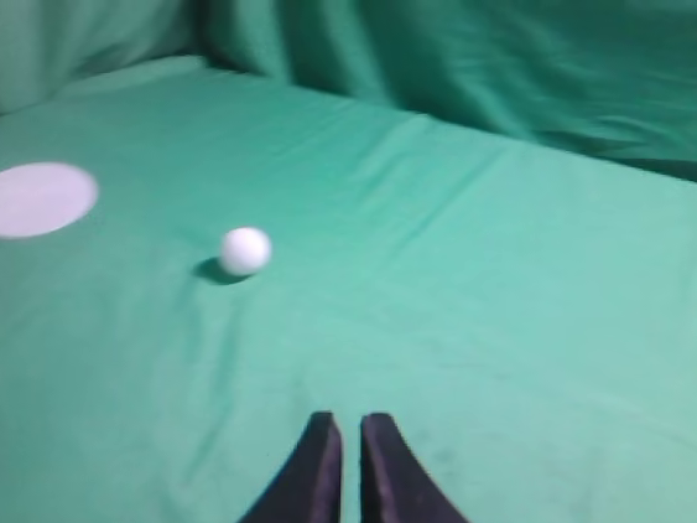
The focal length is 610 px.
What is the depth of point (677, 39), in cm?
61.5
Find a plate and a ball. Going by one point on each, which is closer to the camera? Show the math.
Plate: pixel (30, 200), depth: about 61.7 cm
Ball: pixel (245, 252), depth: about 50.0 cm
Compare the depths: 50.0 < 61.7
Answer: ball
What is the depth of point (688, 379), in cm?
42.2
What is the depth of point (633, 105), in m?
0.670
